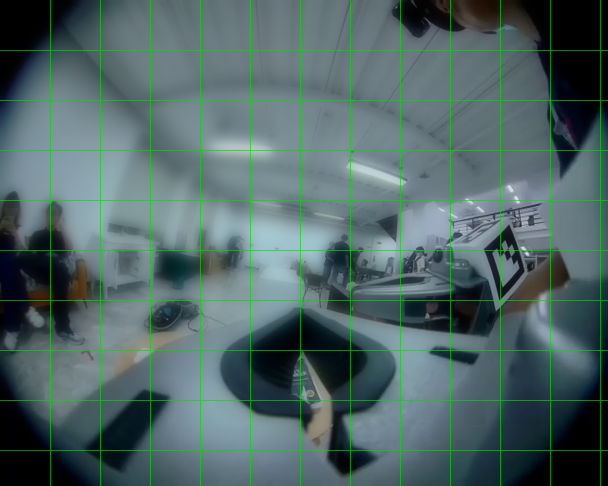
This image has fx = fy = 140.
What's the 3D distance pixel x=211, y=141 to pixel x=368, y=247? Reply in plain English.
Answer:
About 18ft apart.
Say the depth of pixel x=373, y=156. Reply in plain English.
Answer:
The camera is 7ft from pixel x=373, y=156.
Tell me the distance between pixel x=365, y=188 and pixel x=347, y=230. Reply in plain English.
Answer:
That's roughly 7ft.
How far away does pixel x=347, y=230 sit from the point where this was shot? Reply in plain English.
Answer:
17ft.
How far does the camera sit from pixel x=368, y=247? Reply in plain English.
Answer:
Maybe 17ft.
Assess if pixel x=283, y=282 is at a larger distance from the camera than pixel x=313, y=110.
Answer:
yes
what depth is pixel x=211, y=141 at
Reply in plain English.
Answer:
About 6ft from the camera.
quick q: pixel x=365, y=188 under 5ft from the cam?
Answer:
no
